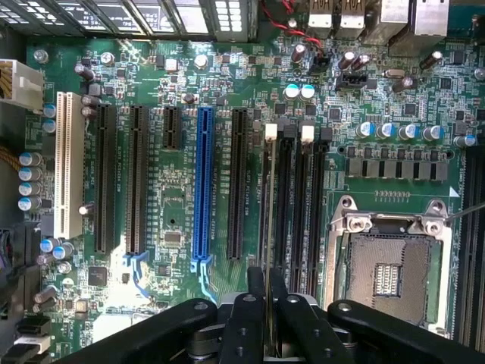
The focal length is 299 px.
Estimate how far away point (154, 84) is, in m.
0.18
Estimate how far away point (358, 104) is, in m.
0.18
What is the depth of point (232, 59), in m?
0.18
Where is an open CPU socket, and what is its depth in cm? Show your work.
Location: (390, 264)
Edge pixels: (328, 258), (448, 267)
Span in pixels = sqrt((448 - 328)^2 + (267 - 258)^2) = 120 px
Physical span ≈ 7.5 cm
Distance from the camera = focal length * physical span / span in pixels = 299 * 7.5 / 120 = 18.7 cm
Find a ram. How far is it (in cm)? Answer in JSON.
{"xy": [269, 211], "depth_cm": 16.8}
